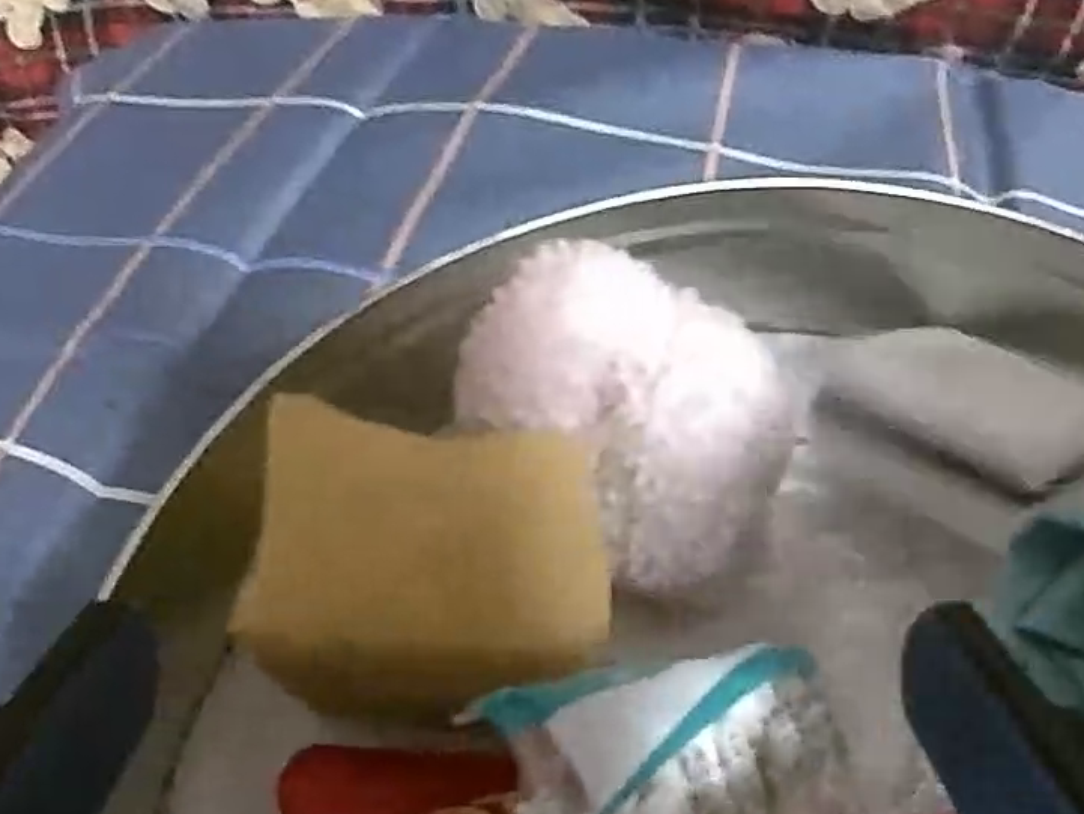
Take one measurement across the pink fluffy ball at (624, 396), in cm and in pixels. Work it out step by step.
Physical span ≈ 6.5 cm
Endpoints: (507, 277), (761, 536)
Span in the image = sqrt((761 - 507)^2 + (536 - 277)^2) = 363 px
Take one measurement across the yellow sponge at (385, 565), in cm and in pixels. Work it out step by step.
Physical span ≈ 5.6 cm
Endpoints: (255, 545), (611, 600)
Span in the image = sqrt((611 - 255)^2 + (600 - 545)^2) = 360 px
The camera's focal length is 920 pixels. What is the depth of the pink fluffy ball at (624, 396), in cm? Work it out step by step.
Depth = focal length * physical span / span in the image = 920 * 6.5 / 363 = 16.5 cm
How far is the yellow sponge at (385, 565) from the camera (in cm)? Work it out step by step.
Depth = focal length * physical span / span in the image = 920 * 5.6 / 360 = 14.3 cm
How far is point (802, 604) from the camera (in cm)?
16.8
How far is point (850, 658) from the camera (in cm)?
15.1
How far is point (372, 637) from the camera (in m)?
0.13
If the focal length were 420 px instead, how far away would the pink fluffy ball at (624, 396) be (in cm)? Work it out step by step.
Depth = focal length * physical span / span in the image = 420 * 6.5 / 363 = 7.5 cm
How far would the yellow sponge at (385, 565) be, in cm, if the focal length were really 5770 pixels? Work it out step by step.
Depth = focal length * physical span / span in the image = 5770 * 5.6 / 360 = 89.8 cm
